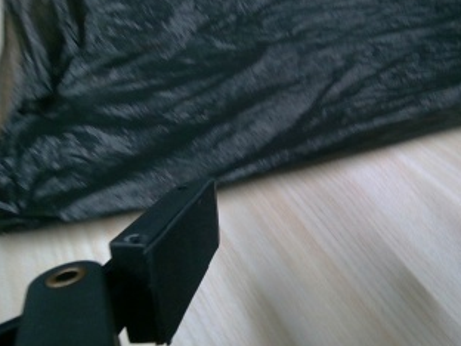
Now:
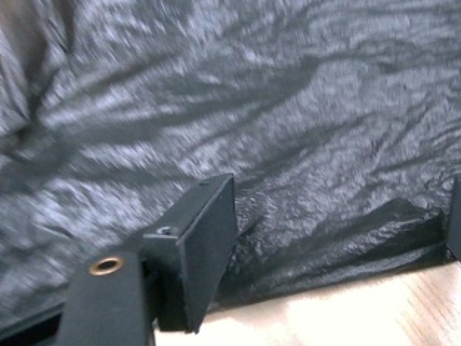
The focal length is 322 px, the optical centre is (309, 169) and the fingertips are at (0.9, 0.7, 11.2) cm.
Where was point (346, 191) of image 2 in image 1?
[286, 123]
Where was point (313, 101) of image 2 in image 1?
[264, 70]
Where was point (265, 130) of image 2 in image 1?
[228, 90]
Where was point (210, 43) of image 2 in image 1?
[187, 37]
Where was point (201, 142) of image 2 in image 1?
[181, 100]
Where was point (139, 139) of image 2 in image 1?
[135, 100]
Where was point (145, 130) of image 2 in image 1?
[139, 95]
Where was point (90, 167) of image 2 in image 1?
[100, 119]
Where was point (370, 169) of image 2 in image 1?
[303, 109]
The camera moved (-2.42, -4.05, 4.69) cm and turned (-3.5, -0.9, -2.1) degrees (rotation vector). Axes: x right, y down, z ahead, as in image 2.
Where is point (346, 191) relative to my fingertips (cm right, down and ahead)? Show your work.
In image 1: (286, 123)
Lens distortion: small
Without the rotation = (286, 123) rotated by (3.5, 0.9, 2.1) degrees = (293, 102)
Disparity in y = 102 - 191 = -89 px
Pixels from centre = 102 - 169 = -67 px
Depth = (focal length * move down - pixels from centre * move ahead) / disparity = (322 * (-4.05) - (-67) * 4.69) / (-89) = (-1304.1 - (-314.23)) / (-89) = -989.87 / (-89) = 11.1 cm
Right of the camera = (x - centre x) * depth / focal length = (346 - 309) * 11.1 / 322 = 1.3 cm
Down from the camera = (y - centre y) * depth / focal length = (191 - 169) * 11.1 / 322 = 0.8 cm
Offset = (right, down, depth) - fingertips = (1.3, 0.8, 11.1) - (0.9, 0.7, 11.2) = (0.4, 0.1, -0.1) cm
Between the fingers? yes
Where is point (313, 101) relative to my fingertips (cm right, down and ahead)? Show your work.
In image 1: (264, 70)
Lens distortion: small
Without the rotation = (264, 70) rotated by (3.5, 0.9, 2.1) degrees = (272, 47)
Disparity in y = 47 - 101 = -54 px
Pixels from centre = 47 - 169 = -122 px
Depth = (focal length * move down - pixels from centre * move ahead) / disparity = (322 * (-4.05) - (-122) * 4.69) / (-54) = (-1304.1 - (-572.18)) / (-54) = -731.92 / (-54) = 13.6 cm
Right of the camera = (x - centre x) * depth / focal length = (313 - 309) * 13.6 / 322 = 0.2 cm
Down from the camera = (y - centre y) * depth / focal length = (101 - 169) * 13.6 / 322 = -2.9 cm
Offset = (right, down, depth) - fingertips = (0.2, -2.9, 13.6) - (0.9, 0.7, 11.2) = (-0.7, -3.6, 2.4) cm
Between the fingers? no
